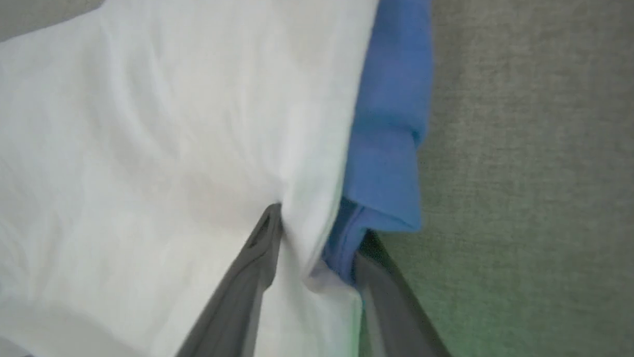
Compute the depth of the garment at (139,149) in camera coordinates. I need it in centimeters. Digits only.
13.7
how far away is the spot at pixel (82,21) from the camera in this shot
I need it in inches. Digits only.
6.0
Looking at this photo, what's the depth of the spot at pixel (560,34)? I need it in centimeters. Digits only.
7.7
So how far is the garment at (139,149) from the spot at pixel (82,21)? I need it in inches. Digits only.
4.0
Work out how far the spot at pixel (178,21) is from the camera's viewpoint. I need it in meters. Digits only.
0.129
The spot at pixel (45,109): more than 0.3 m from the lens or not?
nope
